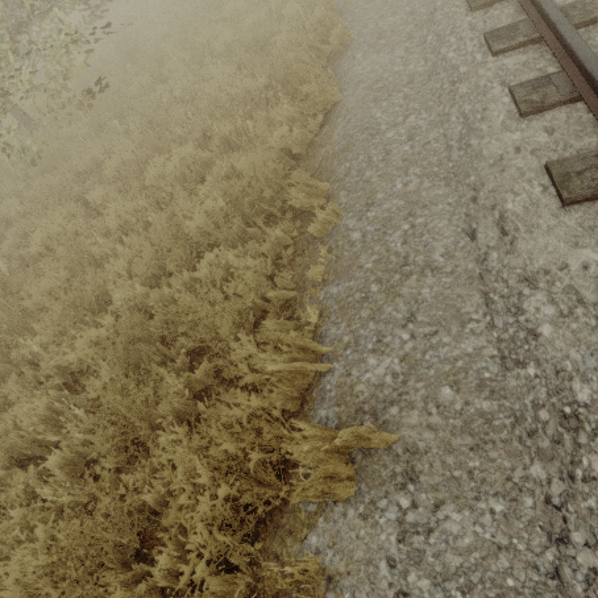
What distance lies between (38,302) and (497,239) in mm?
4728

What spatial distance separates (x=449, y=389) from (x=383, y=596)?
111 centimetres

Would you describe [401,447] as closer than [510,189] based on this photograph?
Yes

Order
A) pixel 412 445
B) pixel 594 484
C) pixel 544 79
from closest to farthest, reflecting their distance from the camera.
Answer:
pixel 594 484, pixel 412 445, pixel 544 79

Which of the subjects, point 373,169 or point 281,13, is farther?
point 281,13

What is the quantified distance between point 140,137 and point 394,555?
6.64 m

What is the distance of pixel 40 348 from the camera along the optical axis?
4453 mm

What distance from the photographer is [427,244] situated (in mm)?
3162

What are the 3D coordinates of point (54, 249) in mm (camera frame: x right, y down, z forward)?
(-3320, -672, 5635)

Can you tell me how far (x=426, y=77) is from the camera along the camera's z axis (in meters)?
4.47

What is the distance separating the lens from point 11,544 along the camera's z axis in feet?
10.6

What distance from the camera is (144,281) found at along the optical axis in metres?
4.65

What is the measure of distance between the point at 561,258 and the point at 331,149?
2.77 m

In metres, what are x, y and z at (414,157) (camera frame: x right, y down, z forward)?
(1.03, -1.27, 3.79)

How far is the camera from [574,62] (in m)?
3.37

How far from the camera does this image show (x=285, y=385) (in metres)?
3.15

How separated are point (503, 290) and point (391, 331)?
28.8 inches

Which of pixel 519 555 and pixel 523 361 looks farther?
pixel 523 361

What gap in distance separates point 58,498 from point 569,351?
3768mm

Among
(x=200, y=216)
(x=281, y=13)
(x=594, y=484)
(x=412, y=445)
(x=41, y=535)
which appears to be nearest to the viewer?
(x=594, y=484)

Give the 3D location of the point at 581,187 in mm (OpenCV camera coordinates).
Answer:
(1794, -709, 2722)

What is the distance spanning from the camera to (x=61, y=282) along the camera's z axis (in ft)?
16.1

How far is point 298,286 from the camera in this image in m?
4.00
